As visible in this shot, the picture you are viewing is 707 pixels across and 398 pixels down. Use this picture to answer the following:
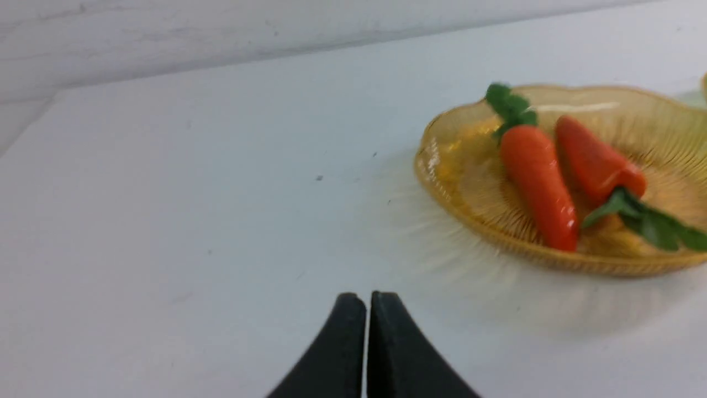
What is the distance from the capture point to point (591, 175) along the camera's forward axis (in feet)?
1.15

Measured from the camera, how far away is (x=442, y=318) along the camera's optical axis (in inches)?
12.32

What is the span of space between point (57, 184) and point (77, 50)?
0.987 ft

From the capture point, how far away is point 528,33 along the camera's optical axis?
70.2cm

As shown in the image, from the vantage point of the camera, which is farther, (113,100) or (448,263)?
(113,100)

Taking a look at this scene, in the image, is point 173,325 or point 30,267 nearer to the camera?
point 173,325

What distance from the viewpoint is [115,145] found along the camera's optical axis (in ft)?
1.78

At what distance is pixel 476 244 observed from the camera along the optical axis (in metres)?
0.36

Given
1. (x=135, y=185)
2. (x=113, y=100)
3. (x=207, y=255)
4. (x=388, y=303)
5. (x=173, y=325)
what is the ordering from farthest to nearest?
(x=113, y=100), (x=135, y=185), (x=207, y=255), (x=173, y=325), (x=388, y=303)

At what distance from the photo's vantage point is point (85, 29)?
26.81 inches

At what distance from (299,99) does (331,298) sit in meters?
0.32

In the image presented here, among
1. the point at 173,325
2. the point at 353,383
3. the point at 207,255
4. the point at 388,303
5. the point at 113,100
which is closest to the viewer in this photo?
the point at 353,383

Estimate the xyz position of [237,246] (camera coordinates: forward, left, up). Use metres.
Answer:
(0.388, 0.092, -0.032)

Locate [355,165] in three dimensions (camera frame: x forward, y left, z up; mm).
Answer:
(466, 0, 38)

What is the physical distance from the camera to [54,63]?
2.296ft

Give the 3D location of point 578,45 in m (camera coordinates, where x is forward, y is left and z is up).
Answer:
(0.654, -0.290, 0.208)

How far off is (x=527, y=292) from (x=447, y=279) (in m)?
0.05

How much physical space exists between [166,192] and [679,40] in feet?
2.12

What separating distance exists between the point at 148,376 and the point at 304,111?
0.35 metres

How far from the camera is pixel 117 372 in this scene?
0.993ft

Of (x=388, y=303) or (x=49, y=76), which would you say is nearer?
(x=388, y=303)

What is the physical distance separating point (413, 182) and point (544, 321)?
0.558 feet

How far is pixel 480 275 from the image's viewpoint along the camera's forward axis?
0.34 meters
